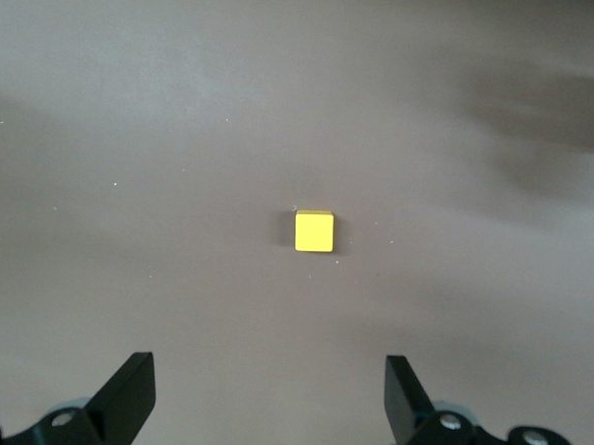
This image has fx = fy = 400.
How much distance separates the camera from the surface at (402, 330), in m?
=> 0.587m
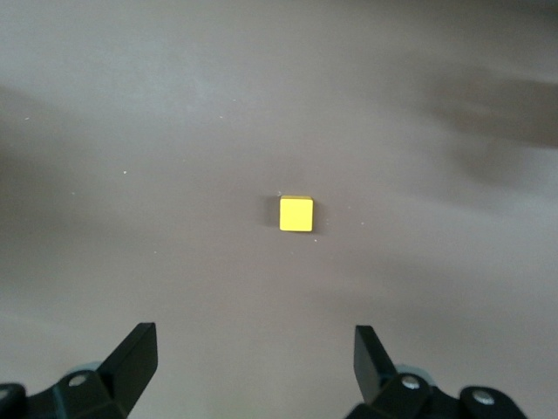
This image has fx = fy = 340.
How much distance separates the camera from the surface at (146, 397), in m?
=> 0.642m
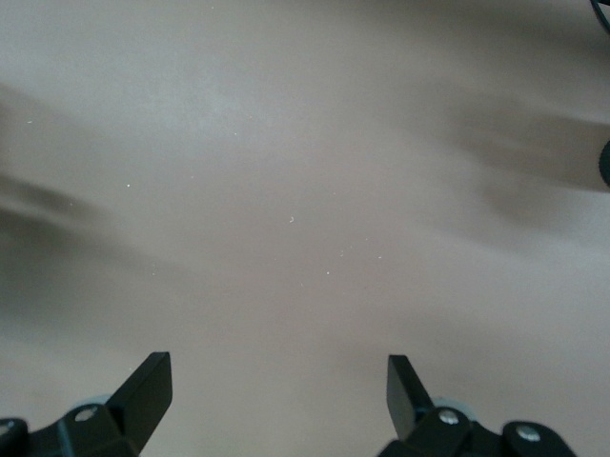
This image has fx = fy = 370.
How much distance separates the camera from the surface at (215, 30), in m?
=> 0.556m
